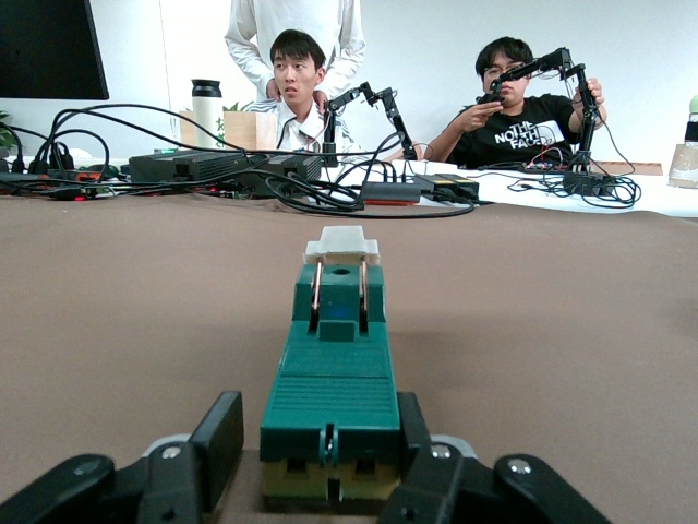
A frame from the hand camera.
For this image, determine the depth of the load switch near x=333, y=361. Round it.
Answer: ~16 cm.
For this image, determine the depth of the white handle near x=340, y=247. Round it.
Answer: ~22 cm.
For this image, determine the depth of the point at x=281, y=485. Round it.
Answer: ~13 cm.
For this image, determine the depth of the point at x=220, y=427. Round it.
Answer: ~13 cm.
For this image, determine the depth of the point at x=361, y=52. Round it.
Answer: ~146 cm.
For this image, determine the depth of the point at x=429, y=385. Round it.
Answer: ~20 cm.
